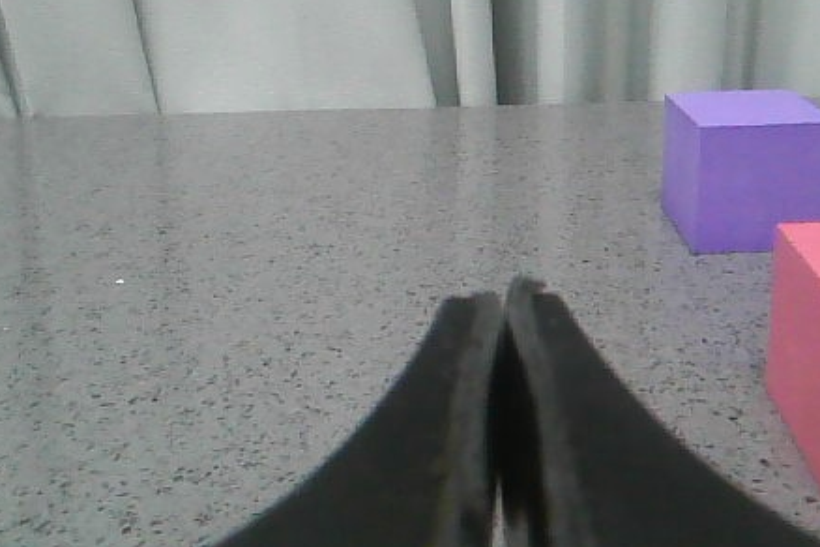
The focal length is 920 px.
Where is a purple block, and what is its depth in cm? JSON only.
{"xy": [749, 154], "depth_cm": 39.7}
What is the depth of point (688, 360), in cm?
32.4
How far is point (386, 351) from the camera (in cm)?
33.4
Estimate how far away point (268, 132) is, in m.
0.61
